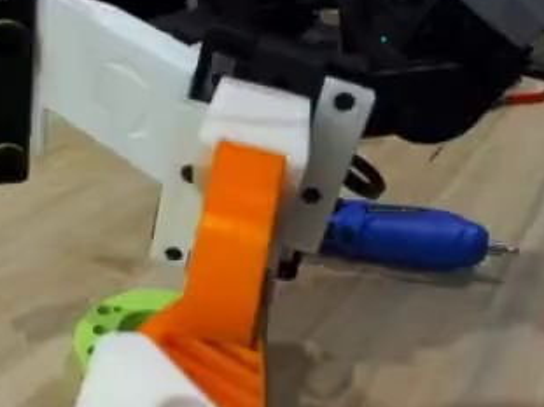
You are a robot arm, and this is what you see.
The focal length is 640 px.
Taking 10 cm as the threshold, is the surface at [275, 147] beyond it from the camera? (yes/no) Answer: Yes
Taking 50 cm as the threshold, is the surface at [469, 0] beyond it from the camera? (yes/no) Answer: No
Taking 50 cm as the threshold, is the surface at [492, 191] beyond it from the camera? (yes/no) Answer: Yes
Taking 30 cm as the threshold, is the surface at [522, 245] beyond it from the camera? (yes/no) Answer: Yes
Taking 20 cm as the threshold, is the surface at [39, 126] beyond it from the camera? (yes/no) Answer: Yes
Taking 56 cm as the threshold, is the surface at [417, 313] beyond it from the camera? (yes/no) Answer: No
